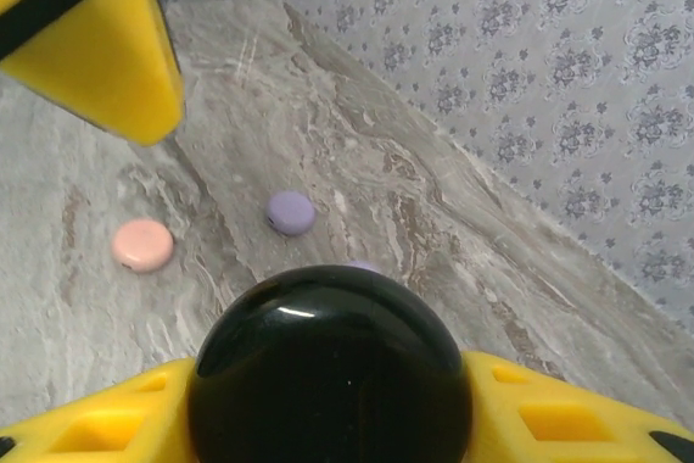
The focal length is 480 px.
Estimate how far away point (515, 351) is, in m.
0.456
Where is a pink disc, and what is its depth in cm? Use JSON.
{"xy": [141, 245], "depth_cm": 39.0}
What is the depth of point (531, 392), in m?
0.074
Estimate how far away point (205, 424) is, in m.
0.075
